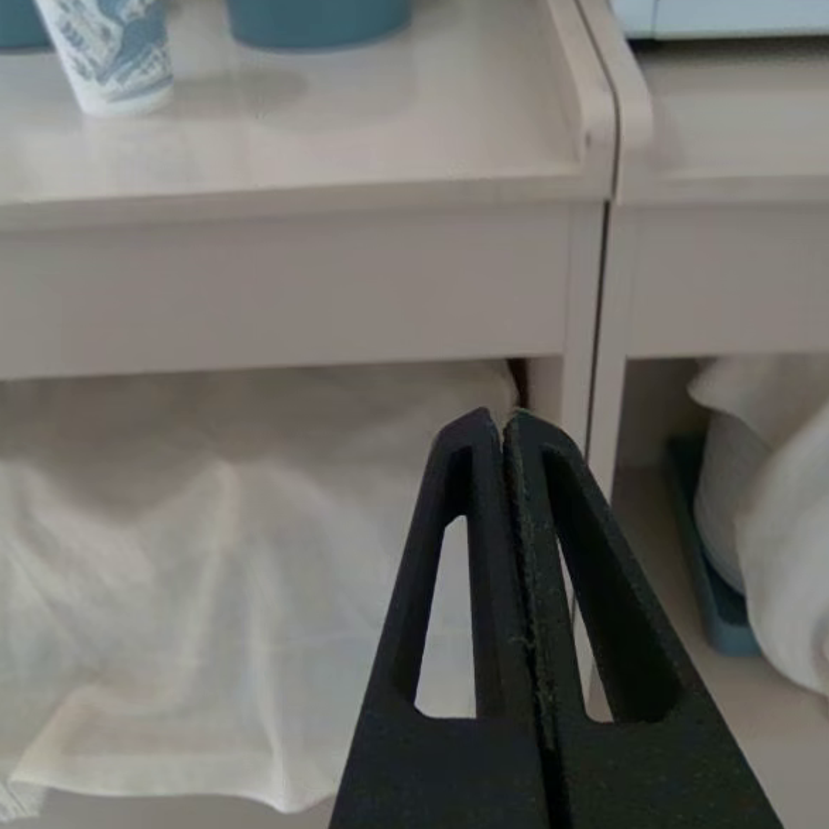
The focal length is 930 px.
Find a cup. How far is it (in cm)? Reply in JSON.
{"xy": [112, 54], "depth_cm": 47.4}
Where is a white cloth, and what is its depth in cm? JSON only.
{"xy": [48, 574], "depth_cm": 74.0}
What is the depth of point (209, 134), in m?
0.472
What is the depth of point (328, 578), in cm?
72.7
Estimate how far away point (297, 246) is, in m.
0.444
